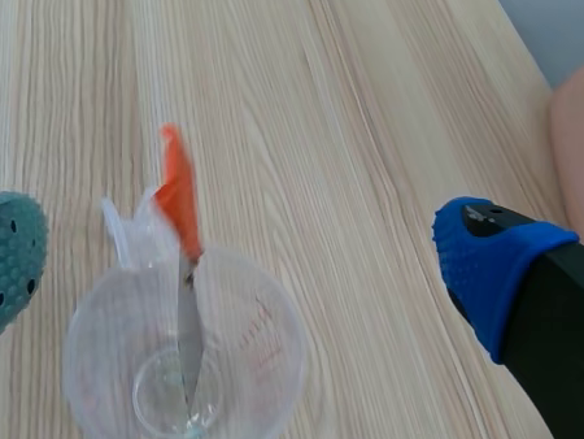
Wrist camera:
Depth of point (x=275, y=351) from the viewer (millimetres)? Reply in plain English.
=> The distance between the lens and point (x=275, y=351) is 295 mm.
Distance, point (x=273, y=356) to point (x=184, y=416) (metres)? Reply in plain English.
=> The Euclidean distance from point (x=273, y=356) to point (x=184, y=416) measures 0.058 m.
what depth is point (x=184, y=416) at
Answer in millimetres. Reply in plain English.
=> The z-distance from the camera to point (x=184, y=416) is 266 mm.
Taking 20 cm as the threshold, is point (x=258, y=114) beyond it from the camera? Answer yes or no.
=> Yes
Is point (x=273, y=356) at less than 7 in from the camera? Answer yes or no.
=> No
